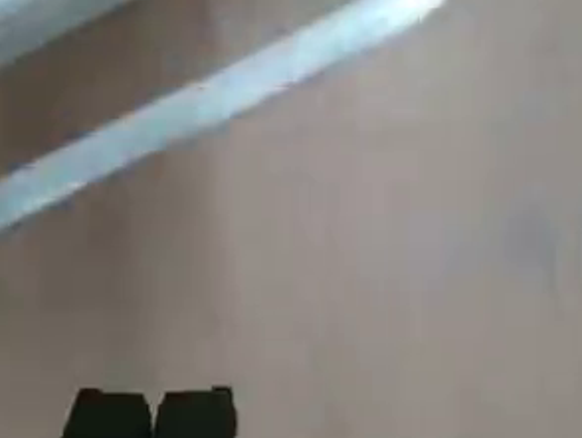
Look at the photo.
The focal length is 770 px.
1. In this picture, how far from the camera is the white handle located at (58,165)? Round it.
Approx. 12 cm.
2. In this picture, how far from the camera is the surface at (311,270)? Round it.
Approx. 39 cm.
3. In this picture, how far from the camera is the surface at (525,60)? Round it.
Approx. 38 cm.
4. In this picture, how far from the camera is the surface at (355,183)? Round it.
Approx. 38 cm.
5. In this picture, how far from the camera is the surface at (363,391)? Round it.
Approx. 41 cm.
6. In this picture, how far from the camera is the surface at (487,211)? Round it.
Approx. 39 cm.
